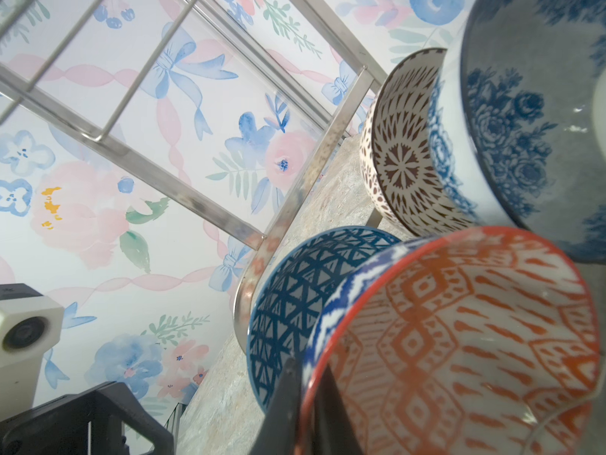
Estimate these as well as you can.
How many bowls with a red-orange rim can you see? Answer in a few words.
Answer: Just one.
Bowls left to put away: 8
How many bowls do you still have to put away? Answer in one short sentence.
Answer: I still have 8 bowls to put away.
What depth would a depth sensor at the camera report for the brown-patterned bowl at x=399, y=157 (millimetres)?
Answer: 196 millimetres
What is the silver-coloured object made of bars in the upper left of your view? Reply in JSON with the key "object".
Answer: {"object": "metal rack"}
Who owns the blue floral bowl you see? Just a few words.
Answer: Can't tell from the photo.
